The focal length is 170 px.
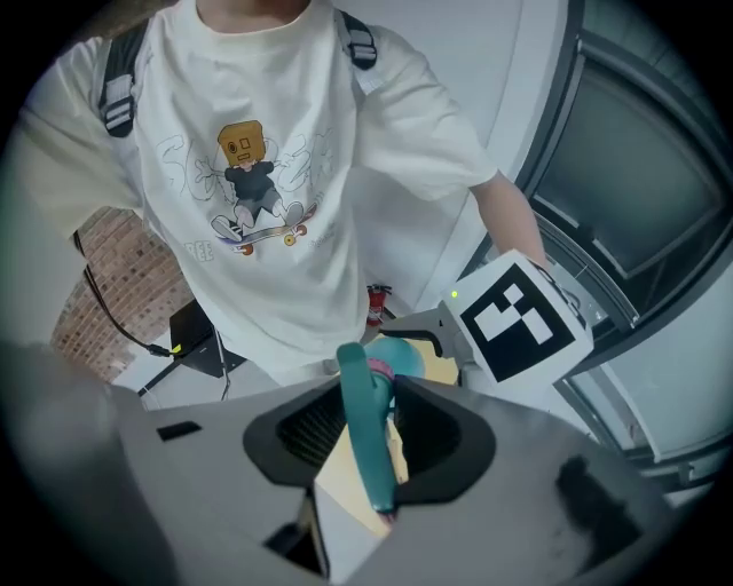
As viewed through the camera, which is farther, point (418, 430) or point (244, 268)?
point (244, 268)

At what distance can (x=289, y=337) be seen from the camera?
0.309 metres

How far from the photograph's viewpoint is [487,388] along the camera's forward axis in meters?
0.097

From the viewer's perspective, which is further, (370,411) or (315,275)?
(315,275)

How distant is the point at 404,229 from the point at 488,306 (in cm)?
79.4

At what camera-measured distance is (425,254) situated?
2.674 ft

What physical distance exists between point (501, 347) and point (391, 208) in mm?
830

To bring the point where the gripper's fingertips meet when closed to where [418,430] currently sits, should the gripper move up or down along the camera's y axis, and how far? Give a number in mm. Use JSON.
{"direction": "down", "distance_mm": 22}

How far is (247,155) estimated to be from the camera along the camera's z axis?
11.7 cm

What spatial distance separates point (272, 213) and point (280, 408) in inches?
7.42

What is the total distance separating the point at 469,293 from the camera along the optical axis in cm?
10.1

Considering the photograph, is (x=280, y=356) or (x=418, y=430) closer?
(x=418, y=430)

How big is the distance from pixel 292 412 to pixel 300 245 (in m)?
0.191

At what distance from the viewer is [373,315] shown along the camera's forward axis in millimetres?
1353

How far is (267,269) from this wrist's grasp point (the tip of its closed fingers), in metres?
0.171

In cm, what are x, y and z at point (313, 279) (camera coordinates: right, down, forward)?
(-8.6, -2.2, 24.7)

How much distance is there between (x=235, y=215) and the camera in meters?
0.141

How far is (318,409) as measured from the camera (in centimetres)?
7.7

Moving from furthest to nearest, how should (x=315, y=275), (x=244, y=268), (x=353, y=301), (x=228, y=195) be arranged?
(x=353, y=301) > (x=315, y=275) > (x=244, y=268) > (x=228, y=195)

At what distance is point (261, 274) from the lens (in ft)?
0.634

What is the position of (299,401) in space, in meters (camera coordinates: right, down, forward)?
(-0.034, 0.050, 0.070)

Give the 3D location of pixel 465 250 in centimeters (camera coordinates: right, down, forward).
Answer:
(39.3, -18.6, 65.4)

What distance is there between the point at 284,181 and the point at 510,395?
0.848 feet

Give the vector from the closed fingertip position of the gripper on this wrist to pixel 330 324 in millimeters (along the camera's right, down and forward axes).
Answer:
(-75, 7, 233)

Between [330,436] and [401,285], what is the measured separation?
1030 mm

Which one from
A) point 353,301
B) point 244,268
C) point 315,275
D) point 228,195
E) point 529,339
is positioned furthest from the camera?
point 353,301

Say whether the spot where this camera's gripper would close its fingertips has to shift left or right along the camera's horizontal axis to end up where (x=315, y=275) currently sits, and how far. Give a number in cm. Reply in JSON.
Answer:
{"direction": "left", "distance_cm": 7.4}
